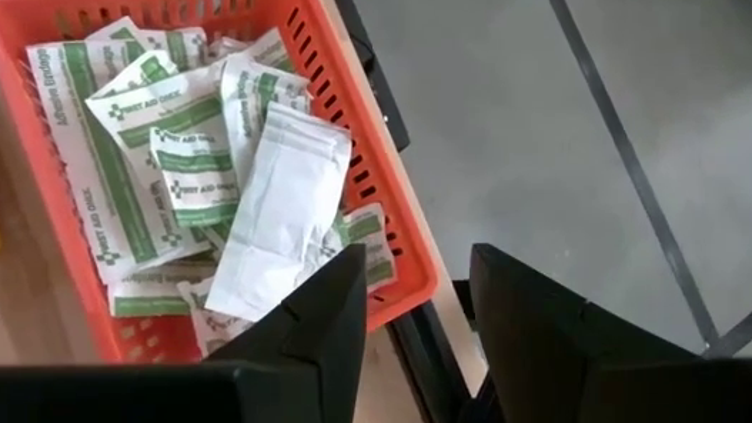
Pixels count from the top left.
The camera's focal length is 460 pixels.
left or right of the jaws: the plain white sachet at (291, 193)
Left.
left or right of the jaws: the white printed sachet at (136, 237)
Left.
Tell me how far into the scene the plain white sachet at (291, 193) sits, measured from the camera. Roughly is fine.
About 0.16 meters.
